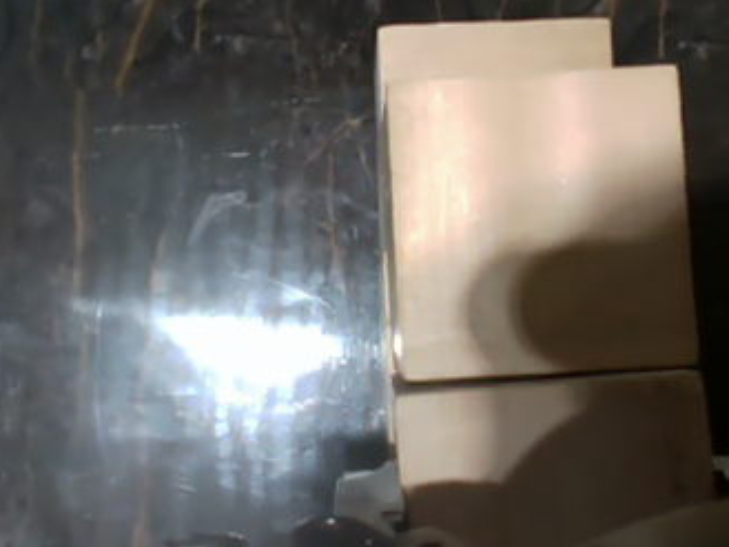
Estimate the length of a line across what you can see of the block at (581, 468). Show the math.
Actual size ≈ 5.8 cm
Endpoints: (402, 483), (709, 459)
Size in the image = √((709 − 402)² + (483 − 459)²) = 308 px
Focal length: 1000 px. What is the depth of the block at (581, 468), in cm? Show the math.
Depth = focal length × actual size / size in the image = 1000 × 5.8 / 308 = 18.8 cm
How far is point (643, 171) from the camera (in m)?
0.201
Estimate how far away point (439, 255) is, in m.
0.198
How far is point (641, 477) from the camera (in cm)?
18.8
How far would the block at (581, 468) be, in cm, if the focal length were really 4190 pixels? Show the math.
Depth = focal length × actual size / size in the image = 4190 × 5.8 / 308 = 78.9 cm
